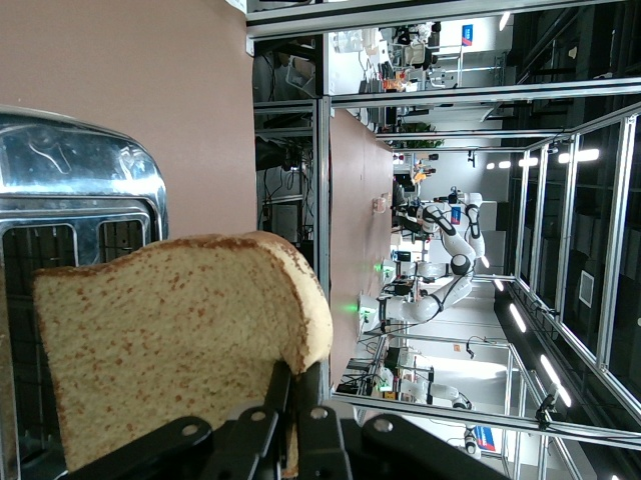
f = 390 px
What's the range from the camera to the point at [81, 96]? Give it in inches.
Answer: 15.9 inches.
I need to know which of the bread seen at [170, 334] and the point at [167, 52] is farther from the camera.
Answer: The point at [167, 52].
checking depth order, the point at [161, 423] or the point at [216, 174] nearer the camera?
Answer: The point at [161, 423].
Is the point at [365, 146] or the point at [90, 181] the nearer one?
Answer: The point at [90, 181].
